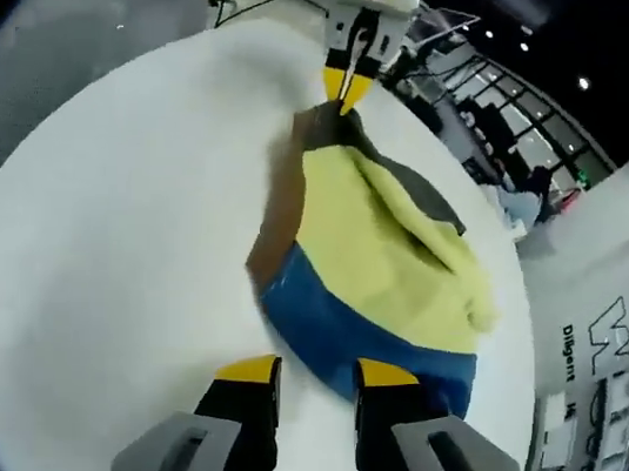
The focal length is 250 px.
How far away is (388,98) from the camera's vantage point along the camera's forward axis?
50.6 cm

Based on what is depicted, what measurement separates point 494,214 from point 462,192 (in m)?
0.351

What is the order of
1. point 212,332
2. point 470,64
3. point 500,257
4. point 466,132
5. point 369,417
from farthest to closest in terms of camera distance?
point 470,64, point 466,132, point 500,257, point 212,332, point 369,417

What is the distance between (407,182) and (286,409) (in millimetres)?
268

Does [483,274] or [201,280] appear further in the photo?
[483,274]

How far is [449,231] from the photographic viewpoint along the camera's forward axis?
0.729ft

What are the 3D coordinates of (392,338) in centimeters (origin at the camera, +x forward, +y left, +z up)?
(15.1, -5.2, -6.9)

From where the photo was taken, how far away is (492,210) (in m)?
0.699

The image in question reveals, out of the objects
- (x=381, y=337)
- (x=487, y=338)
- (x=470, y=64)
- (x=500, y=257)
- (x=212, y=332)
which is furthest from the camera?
(x=470, y=64)

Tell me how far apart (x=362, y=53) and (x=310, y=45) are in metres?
0.332

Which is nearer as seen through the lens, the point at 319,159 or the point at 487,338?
the point at 319,159

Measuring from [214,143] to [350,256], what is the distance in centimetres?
13.3

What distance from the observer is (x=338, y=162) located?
22.8cm

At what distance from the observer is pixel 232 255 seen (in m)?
0.139

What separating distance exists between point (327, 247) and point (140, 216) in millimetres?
124

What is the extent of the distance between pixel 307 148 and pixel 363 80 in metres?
0.091

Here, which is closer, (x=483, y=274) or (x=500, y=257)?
(x=483, y=274)

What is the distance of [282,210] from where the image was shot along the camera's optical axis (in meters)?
0.174

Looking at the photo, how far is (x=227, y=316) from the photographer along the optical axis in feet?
0.399

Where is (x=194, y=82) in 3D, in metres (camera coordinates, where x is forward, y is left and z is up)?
(0.185, 0.113, 0.148)

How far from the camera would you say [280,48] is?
33.0 cm

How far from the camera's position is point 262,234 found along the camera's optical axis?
157 mm

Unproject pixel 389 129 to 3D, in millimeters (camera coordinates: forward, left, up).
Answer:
(387, -129, 182)
